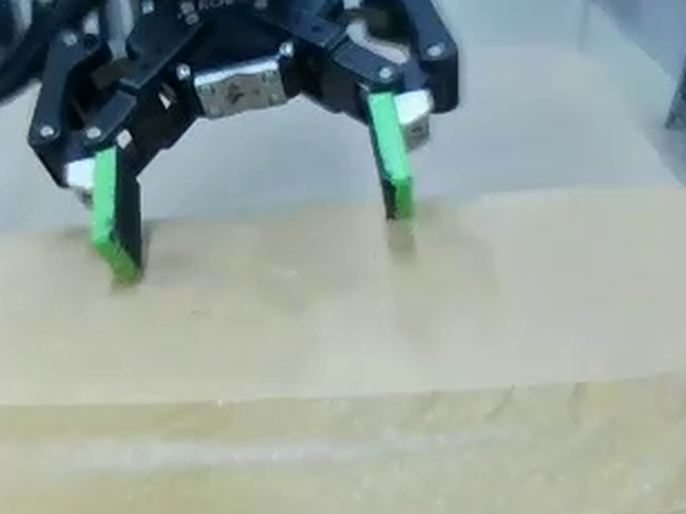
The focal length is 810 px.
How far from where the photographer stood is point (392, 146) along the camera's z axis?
0.824ft

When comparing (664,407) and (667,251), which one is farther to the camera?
(667,251)

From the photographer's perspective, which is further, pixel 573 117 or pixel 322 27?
pixel 573 117

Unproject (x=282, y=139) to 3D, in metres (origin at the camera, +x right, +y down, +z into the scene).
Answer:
(-0.043, -0.086, 0.583)

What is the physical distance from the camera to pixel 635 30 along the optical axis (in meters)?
3.306

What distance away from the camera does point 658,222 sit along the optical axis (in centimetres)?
26.9

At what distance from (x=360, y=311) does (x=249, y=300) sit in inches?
1.37

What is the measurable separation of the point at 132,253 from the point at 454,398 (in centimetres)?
11.6

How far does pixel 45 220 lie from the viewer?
0.511 m

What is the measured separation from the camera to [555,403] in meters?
0.204

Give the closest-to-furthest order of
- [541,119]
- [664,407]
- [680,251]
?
1. [664,407]
2. [680,251]
3. [541,119]

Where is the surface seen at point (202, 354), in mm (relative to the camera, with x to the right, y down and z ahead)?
(-40, 28, 227)

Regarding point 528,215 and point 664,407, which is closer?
point 664,407

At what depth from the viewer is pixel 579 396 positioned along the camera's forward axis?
0.206 metres

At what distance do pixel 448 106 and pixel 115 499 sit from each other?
6.68 inches

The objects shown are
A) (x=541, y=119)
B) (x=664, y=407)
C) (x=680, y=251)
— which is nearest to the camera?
(x=664, y=407)

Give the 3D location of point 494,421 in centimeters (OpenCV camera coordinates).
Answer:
(3.9, 4.1, 20.0)

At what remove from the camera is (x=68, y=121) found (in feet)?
0.905

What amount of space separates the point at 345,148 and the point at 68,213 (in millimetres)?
195

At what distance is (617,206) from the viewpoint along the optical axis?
278mm

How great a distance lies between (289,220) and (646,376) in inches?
5.24

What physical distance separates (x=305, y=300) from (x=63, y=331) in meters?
0.075

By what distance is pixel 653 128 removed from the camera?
247.9 cm
